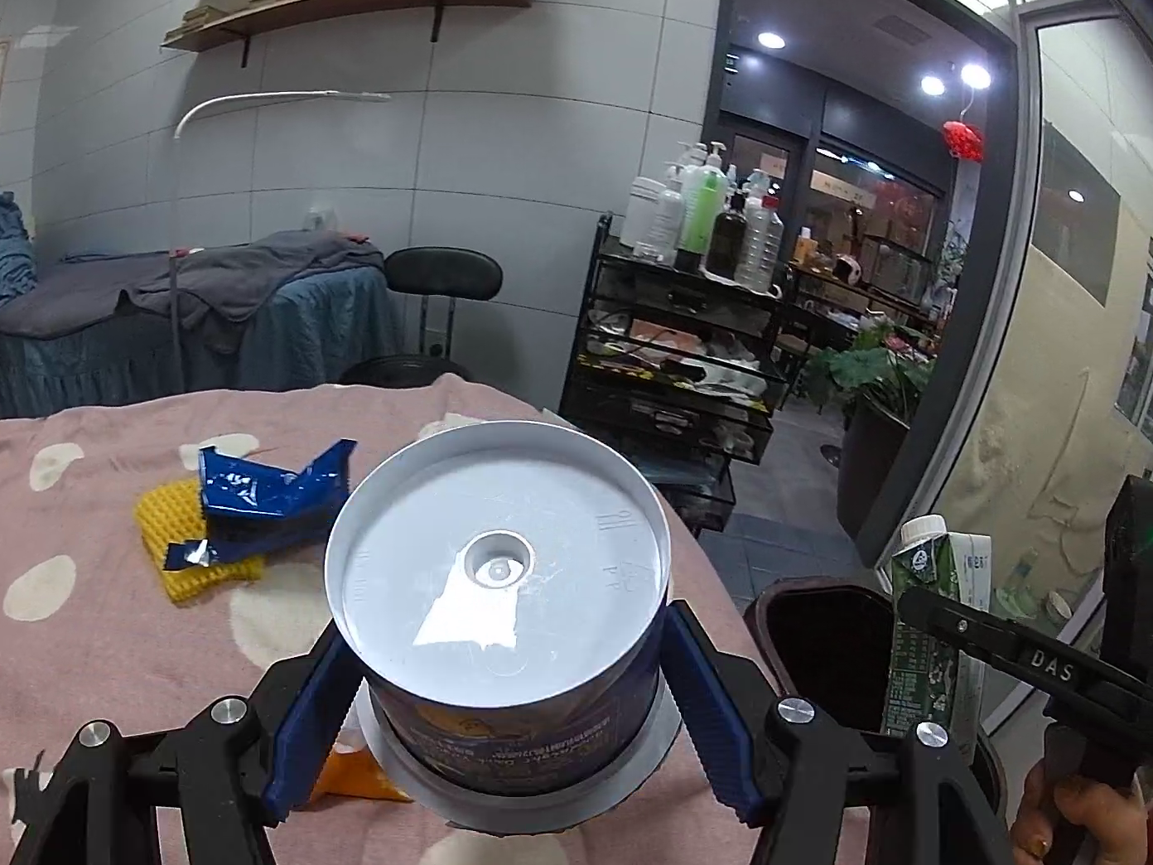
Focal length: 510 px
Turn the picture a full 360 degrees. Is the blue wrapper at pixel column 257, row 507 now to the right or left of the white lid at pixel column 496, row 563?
left

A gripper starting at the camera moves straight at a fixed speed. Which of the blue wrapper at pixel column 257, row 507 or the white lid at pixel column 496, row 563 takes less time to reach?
the white lid

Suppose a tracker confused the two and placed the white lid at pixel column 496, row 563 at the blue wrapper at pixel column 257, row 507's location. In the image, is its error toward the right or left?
left

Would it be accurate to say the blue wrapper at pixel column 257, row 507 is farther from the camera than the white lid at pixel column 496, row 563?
yes

